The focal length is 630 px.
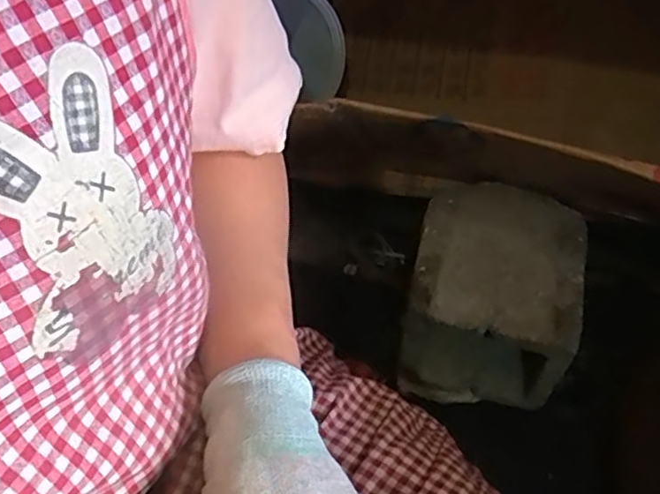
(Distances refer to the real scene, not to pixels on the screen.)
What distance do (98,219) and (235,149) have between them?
6.58 inches

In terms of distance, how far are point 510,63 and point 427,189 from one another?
0.612ft

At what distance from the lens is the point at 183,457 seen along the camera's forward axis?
321 mm

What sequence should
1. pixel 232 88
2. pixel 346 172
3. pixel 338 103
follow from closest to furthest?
1. pixel 232 88
2. pixel 338 103
3. pixel 346 172

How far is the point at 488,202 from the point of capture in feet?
2.546

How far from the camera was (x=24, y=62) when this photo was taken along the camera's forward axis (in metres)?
0.182

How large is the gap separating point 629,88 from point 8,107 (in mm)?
730

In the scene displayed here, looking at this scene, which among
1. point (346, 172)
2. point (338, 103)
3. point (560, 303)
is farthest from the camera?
point (346, 172)

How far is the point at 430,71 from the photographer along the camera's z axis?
0.819 metres

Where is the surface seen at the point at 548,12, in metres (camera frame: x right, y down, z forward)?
(0.263, -0.282, 0.749)

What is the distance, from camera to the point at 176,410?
294mm

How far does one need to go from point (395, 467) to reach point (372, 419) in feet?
0.135

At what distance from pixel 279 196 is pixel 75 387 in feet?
0.635

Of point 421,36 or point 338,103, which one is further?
point 421,36

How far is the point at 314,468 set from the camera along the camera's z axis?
10.30 inches

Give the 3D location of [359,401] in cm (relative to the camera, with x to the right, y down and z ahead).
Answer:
(1.9, 10.1, 41.1)

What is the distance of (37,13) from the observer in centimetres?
18.3

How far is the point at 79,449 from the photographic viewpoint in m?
0.239

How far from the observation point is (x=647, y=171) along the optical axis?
541 mm

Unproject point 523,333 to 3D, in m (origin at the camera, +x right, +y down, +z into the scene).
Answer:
(0.208, 0.093, 0.670)

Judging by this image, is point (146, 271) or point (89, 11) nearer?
point (89, 11)

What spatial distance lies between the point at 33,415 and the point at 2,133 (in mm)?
96

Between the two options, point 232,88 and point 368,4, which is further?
point 368,4
